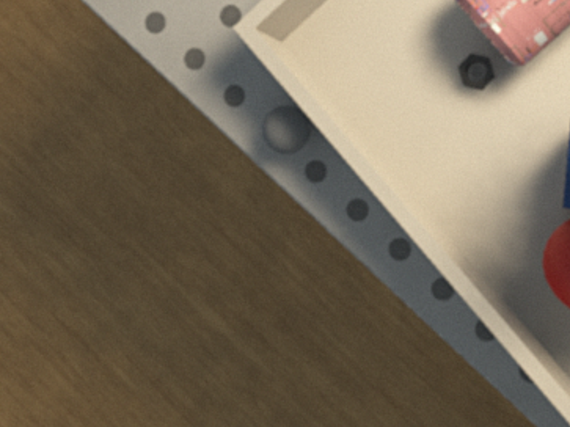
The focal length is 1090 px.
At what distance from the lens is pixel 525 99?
85.5 cm

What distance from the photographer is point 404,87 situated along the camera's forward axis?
884 mm

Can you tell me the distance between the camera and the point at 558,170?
0.85m

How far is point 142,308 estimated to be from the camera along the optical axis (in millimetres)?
1745

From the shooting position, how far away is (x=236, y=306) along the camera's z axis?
1.70m

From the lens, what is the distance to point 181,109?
172.5 cm

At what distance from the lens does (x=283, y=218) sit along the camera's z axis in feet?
5.50

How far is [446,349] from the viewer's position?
1.61 m
